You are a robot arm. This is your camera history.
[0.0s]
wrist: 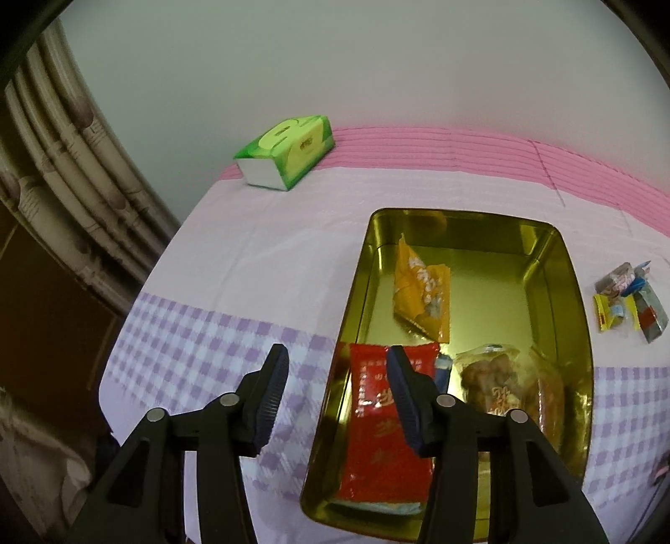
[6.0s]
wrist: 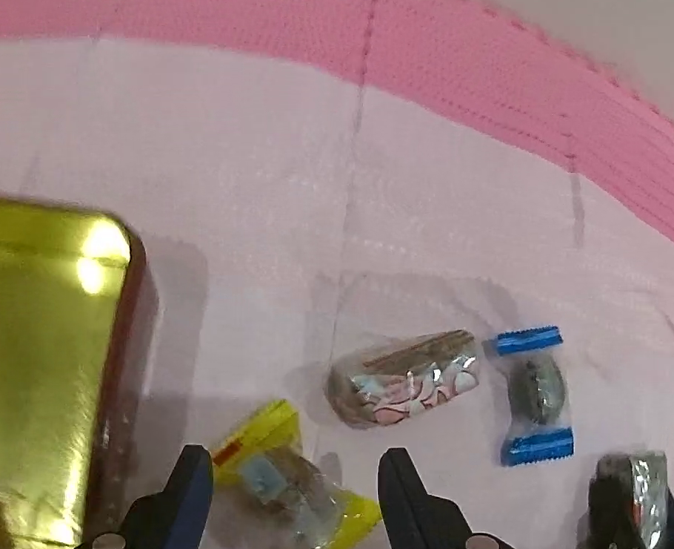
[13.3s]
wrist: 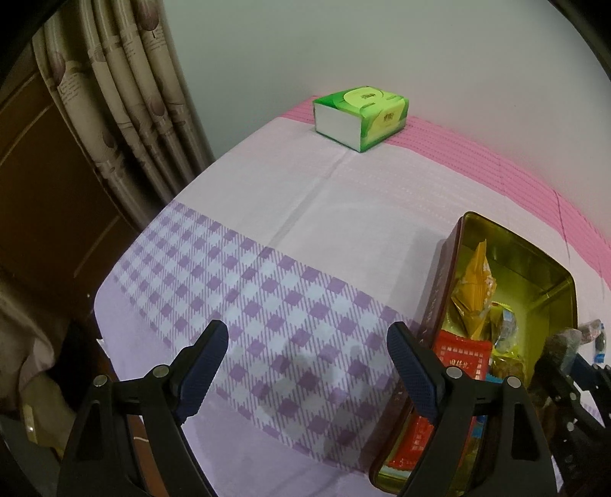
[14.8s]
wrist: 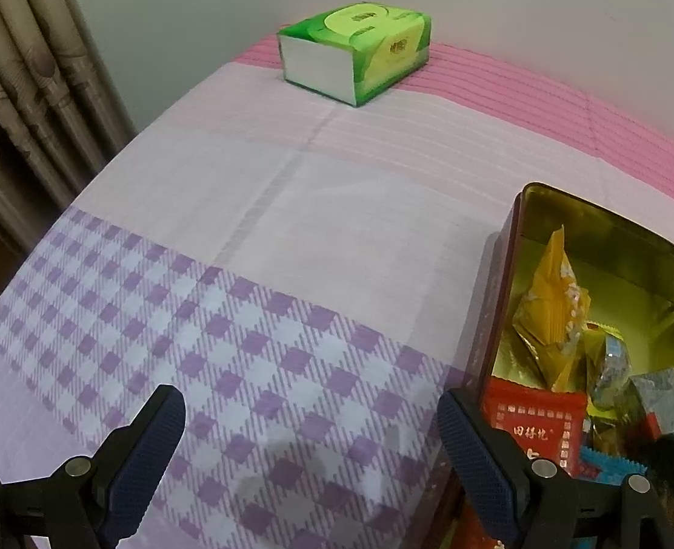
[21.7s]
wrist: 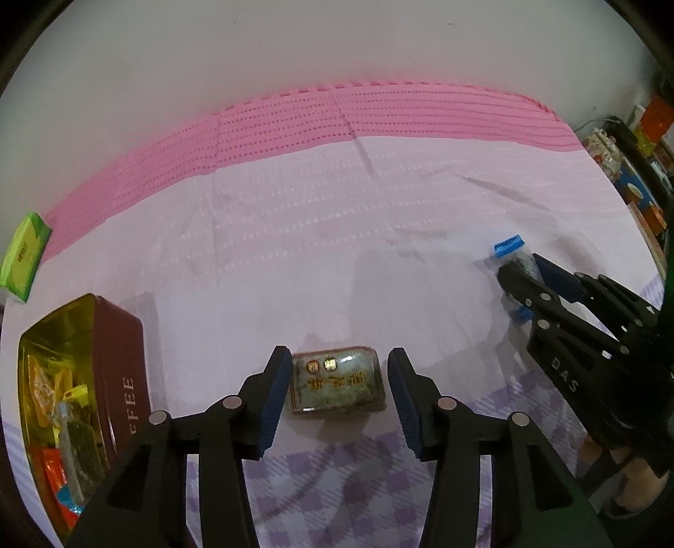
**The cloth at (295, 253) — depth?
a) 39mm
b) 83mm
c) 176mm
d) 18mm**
c

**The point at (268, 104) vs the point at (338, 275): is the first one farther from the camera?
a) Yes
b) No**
a

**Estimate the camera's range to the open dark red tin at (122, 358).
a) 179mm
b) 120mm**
b

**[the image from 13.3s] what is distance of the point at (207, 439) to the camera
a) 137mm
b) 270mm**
a

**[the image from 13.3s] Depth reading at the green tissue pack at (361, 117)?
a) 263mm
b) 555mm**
a

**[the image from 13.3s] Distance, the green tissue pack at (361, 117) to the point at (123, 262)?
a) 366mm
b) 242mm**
a

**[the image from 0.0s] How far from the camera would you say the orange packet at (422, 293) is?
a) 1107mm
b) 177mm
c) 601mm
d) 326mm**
b

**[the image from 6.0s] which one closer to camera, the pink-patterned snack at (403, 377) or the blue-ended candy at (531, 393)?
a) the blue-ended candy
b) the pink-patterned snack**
b

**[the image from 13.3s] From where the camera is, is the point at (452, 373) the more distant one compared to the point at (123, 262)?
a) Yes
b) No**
b

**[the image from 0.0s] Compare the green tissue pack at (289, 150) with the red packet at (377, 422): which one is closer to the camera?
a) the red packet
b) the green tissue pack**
a

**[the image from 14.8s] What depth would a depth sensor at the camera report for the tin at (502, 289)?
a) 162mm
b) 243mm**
a

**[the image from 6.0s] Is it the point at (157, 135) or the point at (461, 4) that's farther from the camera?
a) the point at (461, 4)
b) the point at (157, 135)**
a

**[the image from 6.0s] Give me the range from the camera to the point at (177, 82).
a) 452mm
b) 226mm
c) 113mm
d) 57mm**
b

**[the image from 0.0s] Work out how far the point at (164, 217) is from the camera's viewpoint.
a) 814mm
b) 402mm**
a

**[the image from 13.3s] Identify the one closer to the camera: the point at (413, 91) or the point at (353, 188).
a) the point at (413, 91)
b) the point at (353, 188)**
b

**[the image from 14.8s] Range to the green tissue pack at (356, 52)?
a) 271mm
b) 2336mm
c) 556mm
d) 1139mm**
a

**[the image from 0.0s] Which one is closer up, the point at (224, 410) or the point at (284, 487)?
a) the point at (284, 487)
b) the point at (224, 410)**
b

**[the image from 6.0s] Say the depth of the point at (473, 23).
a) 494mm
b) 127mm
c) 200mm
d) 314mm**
d

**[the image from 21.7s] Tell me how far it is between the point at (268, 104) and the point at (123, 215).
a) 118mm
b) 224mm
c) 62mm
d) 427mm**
b

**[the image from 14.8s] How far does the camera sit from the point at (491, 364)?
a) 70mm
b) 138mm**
b

